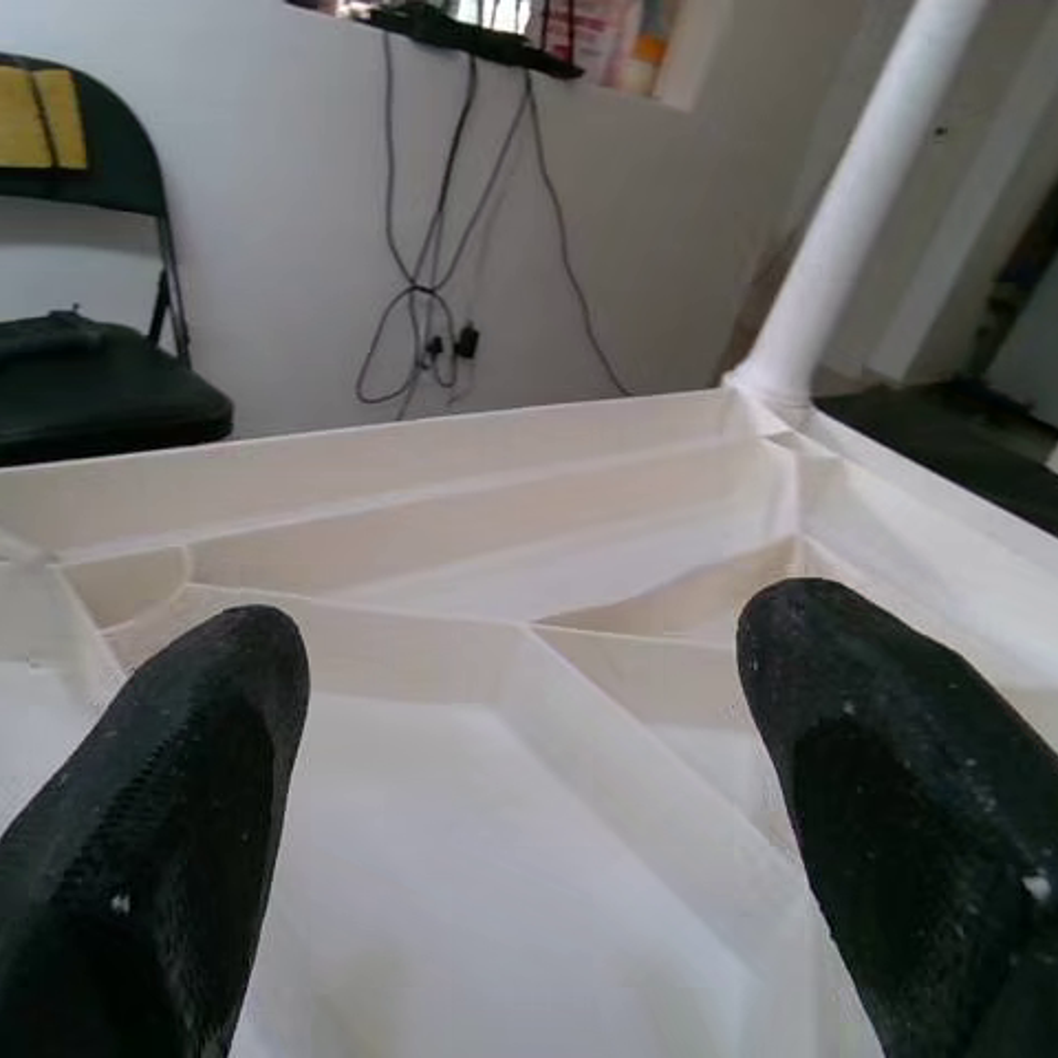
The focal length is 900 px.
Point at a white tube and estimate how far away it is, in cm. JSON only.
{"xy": [929, 49], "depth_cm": 40.9}
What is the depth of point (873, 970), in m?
0.073
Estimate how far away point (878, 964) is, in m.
0.072
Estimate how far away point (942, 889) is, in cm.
6.4
